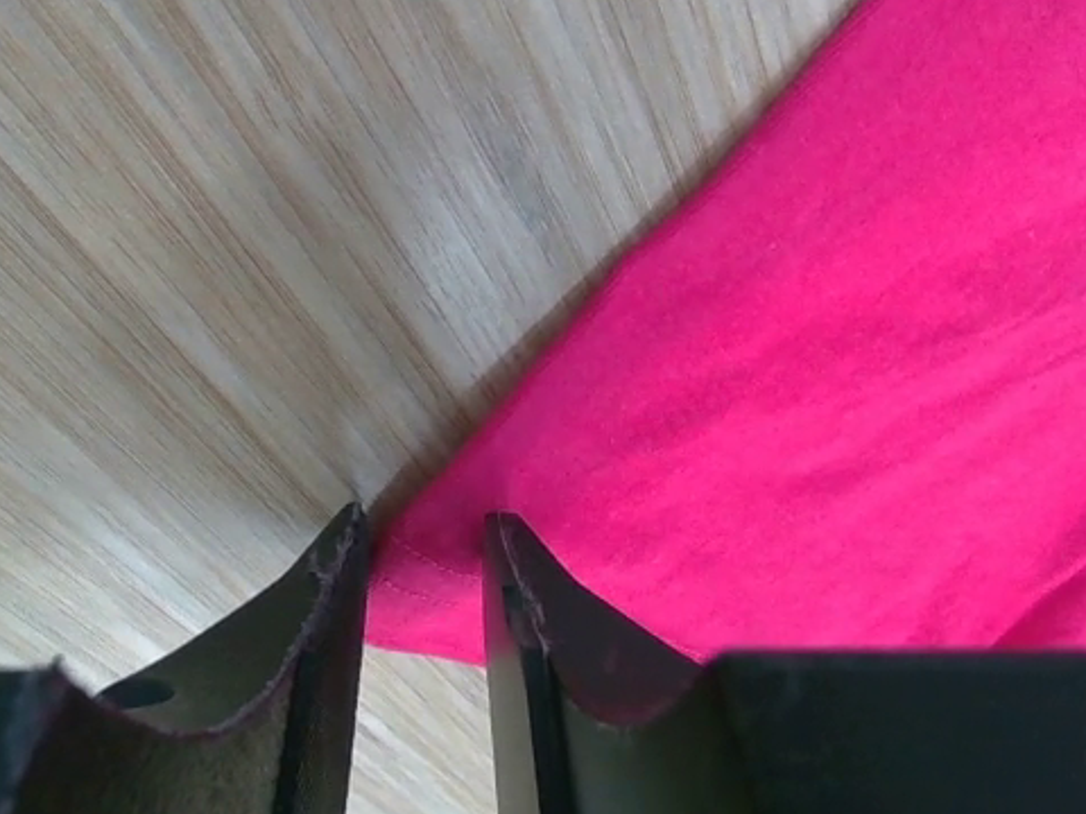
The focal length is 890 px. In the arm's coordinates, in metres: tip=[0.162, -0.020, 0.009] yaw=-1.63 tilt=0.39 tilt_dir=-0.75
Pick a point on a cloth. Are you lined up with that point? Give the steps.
Cloth: at (856, 412)
Going straight down, the gripper lands at: (423, 519)
Error right in the picture ≈ 0.082 m
Error up in the picture ≈ 0.011 m
Picture right, in the arm's axes = (cos(yaw), sin(yaw)) = (cos(-1.63), sin(-1.63)) = (-0.059, -0.998)
Picture up, in the arm's axes = (-sin(yaw), cos(yaw)) = (0.998, -0.059)
Move = error right · picture right + error up · picture up = 0.082 · (-0.059, -0.998) + 0.011 · (0.998, -0.059) = (0.006, -0.082) m
New position = tip + move = (0.162, -0.020) + (0.006, -0.082) = (0.168, -0.102) m
Distance to move = √(0.006² + (-0.082)²) = 0.082 m
Lined up (within 0.02 m)? 0.082 ≥ 0.02, so no
